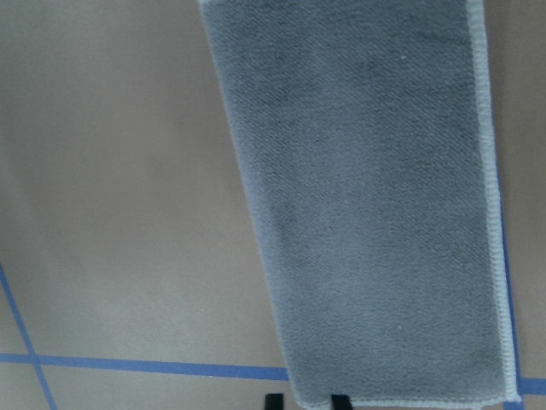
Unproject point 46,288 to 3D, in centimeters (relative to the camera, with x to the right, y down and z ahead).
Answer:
(-19.7, 7.3, 34.0)

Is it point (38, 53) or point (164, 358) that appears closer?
point (38, 53)

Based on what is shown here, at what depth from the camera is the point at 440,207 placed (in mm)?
201

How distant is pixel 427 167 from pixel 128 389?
0.999 ft

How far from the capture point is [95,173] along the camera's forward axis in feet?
0.92

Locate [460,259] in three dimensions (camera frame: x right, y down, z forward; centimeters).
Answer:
(9.8, 2.9, 20.6)

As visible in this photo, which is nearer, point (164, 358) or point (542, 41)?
point (542, 41)

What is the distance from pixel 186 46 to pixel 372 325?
19.6 centimetres

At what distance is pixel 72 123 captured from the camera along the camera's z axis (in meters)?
0.28

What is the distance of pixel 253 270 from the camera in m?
0.26

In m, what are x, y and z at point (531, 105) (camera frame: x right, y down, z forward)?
(0.114, -0.043, 0.173)

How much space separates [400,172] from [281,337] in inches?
5.27

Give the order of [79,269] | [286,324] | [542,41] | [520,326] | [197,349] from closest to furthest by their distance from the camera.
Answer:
[542,41] < [520,326] < [286,324] < [197,349] < [79,269]

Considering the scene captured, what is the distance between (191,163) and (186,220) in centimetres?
4.0

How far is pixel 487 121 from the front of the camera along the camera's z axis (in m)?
0.18

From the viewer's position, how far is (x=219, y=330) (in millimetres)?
281

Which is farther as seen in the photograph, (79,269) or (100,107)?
(79,269)

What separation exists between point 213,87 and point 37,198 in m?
0.18

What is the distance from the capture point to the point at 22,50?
27.5cm

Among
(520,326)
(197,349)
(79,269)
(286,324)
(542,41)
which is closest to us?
(542,41)

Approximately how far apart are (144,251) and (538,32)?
26.2 cm

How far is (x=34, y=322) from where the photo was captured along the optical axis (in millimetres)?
362

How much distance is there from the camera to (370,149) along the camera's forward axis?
0.672ft
